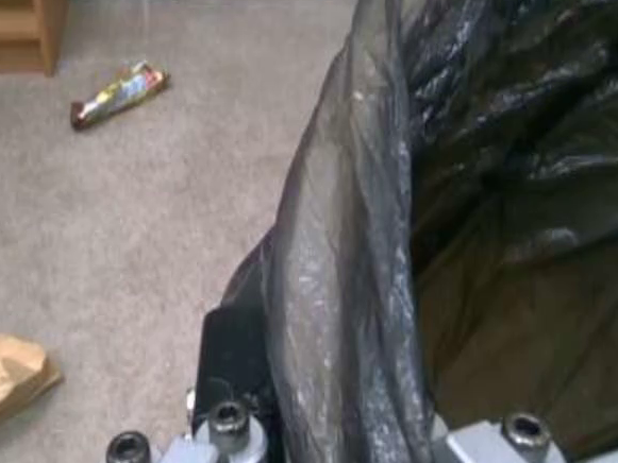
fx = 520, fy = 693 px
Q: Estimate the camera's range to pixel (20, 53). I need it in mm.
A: roughly 964 mm
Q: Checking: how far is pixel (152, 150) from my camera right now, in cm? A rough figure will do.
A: roughly 88 cm
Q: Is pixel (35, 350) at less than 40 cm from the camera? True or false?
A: false
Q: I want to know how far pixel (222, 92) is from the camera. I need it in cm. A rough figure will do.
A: roughly 101 cm
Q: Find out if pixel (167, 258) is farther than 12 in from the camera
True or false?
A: true
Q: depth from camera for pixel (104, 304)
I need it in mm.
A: roughly 662 mm
